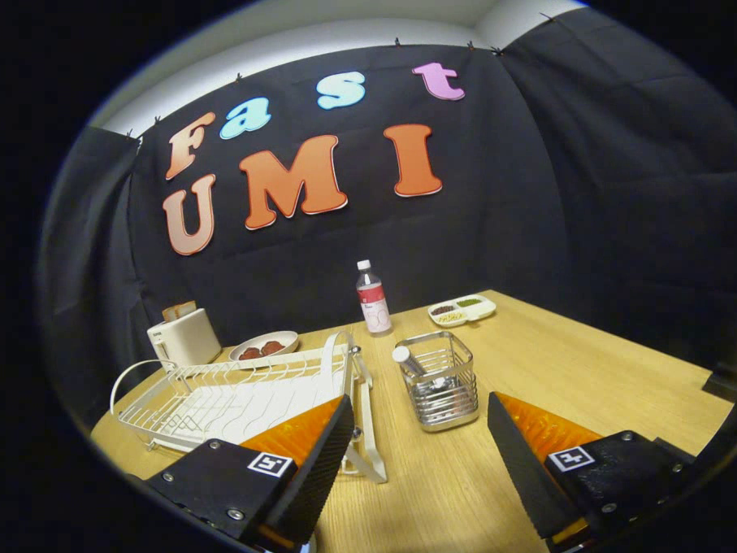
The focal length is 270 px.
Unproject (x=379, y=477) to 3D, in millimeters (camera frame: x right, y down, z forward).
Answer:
(-1, 194, 163)

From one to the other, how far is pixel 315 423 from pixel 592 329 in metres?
0.437

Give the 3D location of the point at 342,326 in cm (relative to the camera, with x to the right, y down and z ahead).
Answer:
(-8.1, 17.0, 78.7)

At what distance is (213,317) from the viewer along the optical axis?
2.825ft

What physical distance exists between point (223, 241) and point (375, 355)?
0.698 meters

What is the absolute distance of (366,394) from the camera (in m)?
0.329

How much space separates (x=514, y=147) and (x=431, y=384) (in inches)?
35.69

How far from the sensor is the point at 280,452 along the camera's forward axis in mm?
80

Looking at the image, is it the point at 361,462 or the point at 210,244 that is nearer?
the point at 361,462

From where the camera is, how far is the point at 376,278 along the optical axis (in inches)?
23.90

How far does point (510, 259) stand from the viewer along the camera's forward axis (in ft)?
2.561

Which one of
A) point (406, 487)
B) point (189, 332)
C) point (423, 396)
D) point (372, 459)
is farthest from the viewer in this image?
point (189, 332)

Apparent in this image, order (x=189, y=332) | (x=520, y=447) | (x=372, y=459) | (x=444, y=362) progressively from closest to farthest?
(x=520, y=447) < (x=372, y=459) < (x=444, y=362) < (x=189, y=332)

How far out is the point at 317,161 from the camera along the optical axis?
787mm

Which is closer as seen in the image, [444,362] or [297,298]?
[444,362]

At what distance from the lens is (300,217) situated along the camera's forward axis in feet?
2.673

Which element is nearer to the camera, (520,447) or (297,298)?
(520,447)

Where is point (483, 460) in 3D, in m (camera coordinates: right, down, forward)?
(0.090, 0.181, 0.158)

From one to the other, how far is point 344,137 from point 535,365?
35.01 inches

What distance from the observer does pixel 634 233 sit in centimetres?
46.5

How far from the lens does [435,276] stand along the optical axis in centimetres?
81.7

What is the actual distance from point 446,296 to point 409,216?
0.313m

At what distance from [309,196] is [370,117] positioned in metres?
0.380
